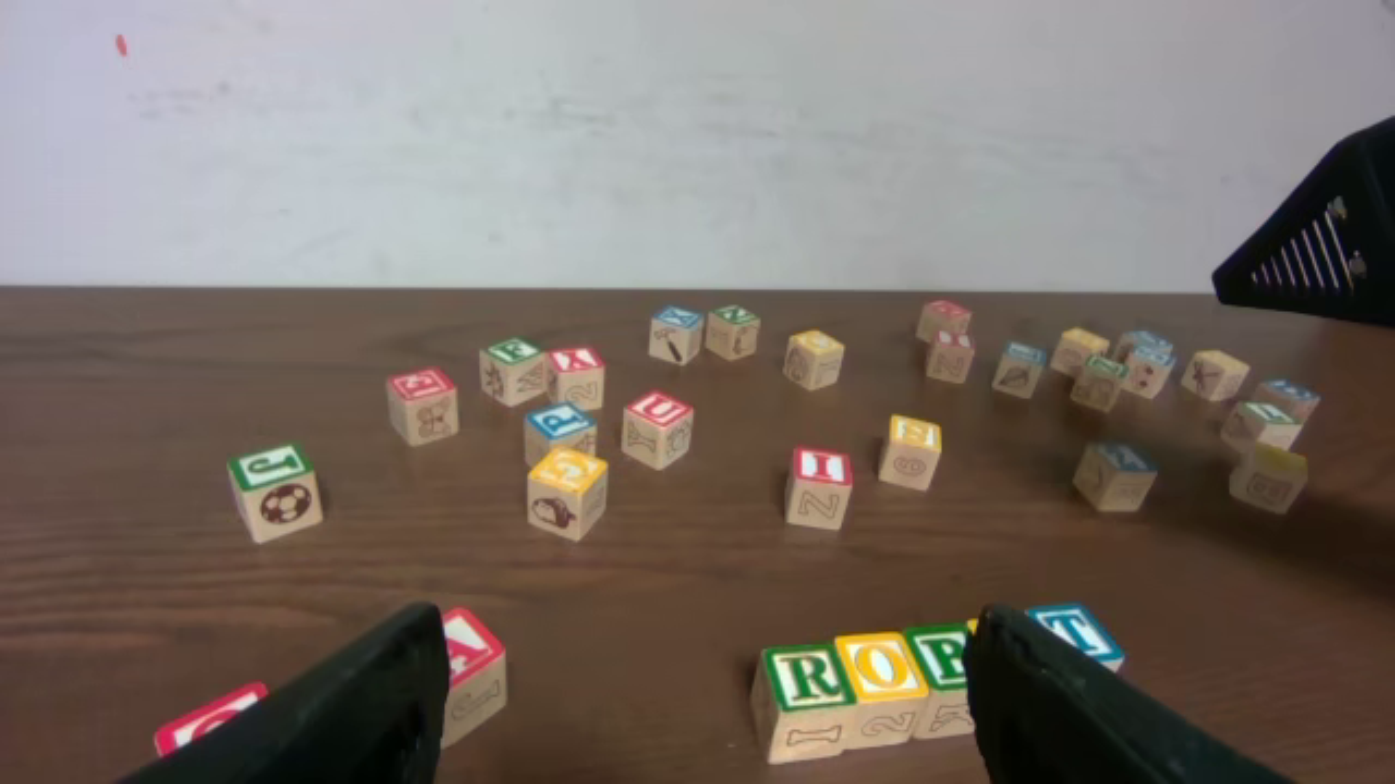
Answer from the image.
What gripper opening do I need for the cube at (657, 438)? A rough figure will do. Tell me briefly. I'd put it at 4 centimetres.
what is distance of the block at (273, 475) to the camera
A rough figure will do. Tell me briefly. It's about 32 centimetres away.
